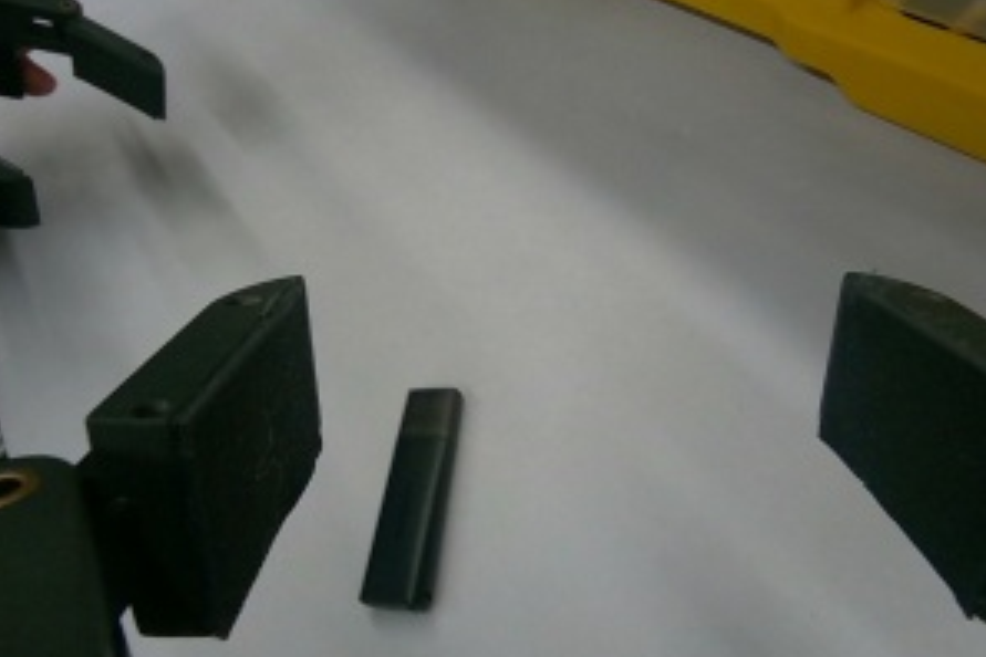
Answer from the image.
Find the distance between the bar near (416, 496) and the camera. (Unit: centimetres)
18.9 cm
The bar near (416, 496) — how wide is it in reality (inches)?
0.6 in
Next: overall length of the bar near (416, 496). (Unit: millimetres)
59 mm
